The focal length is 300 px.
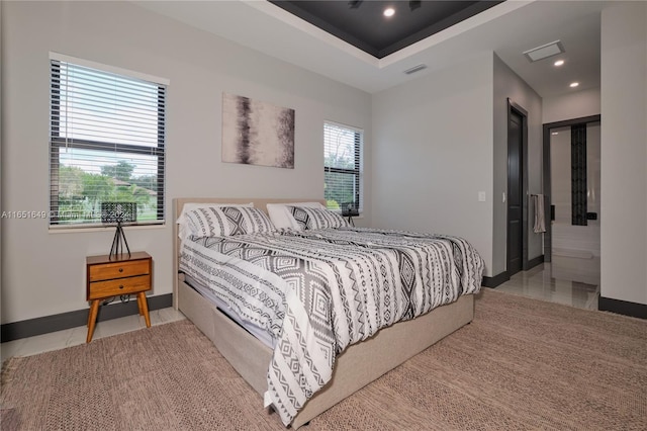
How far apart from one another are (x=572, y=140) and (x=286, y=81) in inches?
203

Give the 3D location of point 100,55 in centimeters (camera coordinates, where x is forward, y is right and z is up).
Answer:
(250, -188, 135)

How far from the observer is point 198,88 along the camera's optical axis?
3.03 metres

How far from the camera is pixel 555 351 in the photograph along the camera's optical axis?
2025mm

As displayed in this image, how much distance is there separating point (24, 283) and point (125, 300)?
0.68 metres

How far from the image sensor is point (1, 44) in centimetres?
211

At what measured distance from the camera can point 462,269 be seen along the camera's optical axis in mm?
2270

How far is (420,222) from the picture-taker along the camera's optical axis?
4.25 m

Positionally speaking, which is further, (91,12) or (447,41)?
(447,41)

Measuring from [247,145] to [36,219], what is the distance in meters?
1.92

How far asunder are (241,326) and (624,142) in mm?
3571

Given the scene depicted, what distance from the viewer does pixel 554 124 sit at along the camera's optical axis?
496 cm

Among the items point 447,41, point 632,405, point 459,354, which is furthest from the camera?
point 447,41

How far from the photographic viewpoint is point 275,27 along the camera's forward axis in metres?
2.97

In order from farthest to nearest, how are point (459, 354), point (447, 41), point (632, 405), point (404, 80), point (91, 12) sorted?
point (404, 80)
point (447, 41)
point (91, 12)
point (459, 354)
point (632, 405)

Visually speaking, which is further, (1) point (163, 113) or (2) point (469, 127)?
(2) point (469, 127)

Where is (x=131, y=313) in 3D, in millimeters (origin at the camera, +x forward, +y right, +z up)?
(2662, -1720, -876)

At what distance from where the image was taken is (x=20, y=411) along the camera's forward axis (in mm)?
1409

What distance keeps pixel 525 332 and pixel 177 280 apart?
2995mm

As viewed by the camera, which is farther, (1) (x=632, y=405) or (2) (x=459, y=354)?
(2) (x=459, y=354)

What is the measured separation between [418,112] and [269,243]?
3.17m

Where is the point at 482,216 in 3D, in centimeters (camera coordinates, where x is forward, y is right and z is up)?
(360, 193, -1)

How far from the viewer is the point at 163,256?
2842 mm
